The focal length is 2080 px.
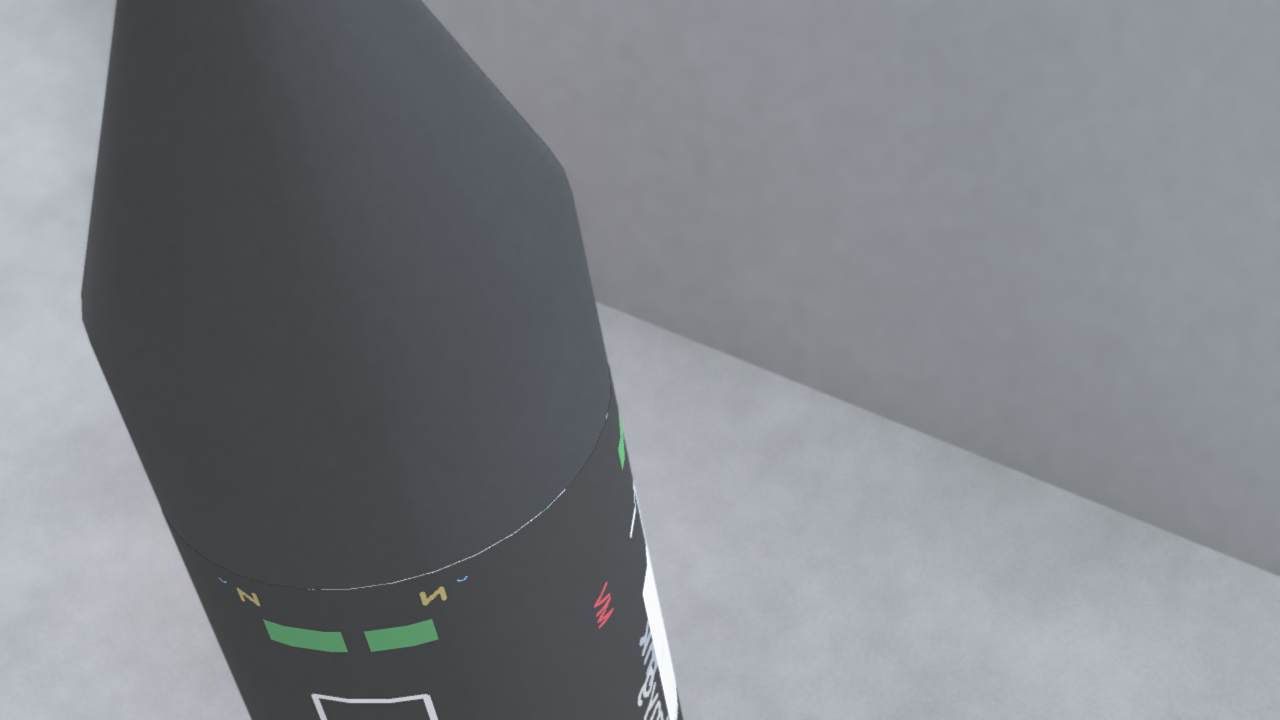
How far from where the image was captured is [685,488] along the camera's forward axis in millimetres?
527

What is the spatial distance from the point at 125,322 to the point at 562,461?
6.8 centimetres

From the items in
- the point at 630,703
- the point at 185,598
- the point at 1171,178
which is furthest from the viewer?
the point at 185,598

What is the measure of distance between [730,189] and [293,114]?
253 mm

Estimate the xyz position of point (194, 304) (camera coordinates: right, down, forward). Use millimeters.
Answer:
(-61, -8, 284)

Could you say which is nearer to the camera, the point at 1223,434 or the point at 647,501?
the point at 1223,434

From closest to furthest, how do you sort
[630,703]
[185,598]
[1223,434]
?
[630,703]
[1223,434]
[185,598]

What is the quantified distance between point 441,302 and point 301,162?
1.09 inches

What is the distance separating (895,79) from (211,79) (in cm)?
21.8

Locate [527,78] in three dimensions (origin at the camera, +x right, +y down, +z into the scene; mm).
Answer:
(-29, -74, 542)

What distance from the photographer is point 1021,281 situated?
0.472 metres

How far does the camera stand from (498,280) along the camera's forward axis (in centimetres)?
29.3

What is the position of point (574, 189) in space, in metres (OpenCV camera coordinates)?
(-0.018, -0.046, 0.560)

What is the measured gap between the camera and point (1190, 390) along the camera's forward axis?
0.459m

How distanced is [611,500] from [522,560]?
0.076 feet

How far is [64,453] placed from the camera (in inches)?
22.51

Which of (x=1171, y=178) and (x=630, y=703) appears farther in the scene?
(x=1171, y=178)

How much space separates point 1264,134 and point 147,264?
0.224 m

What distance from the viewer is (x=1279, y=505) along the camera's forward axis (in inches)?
18.27

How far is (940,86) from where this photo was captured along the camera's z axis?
45.0 cm

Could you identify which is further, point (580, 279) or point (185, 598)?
point (185, 598)

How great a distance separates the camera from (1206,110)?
1.340 feet

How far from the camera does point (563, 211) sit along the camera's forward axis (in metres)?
0.308
